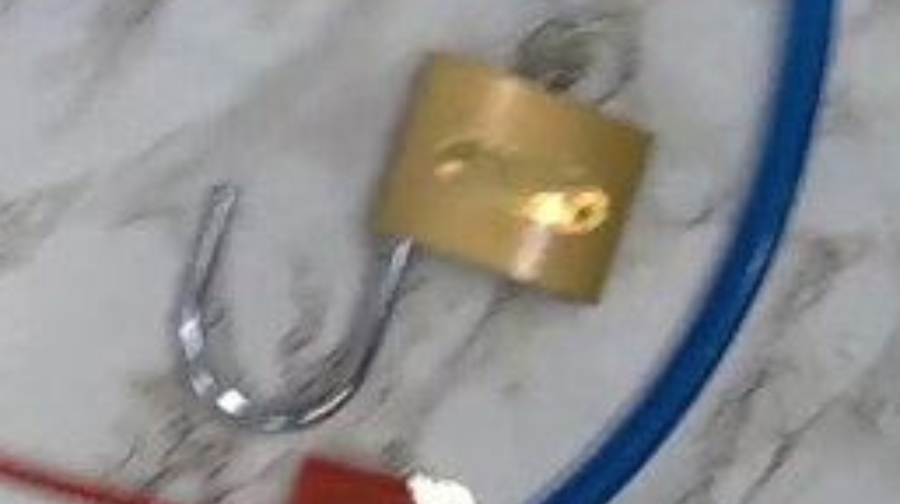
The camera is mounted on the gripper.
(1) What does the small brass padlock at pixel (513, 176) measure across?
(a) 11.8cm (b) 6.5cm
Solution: b
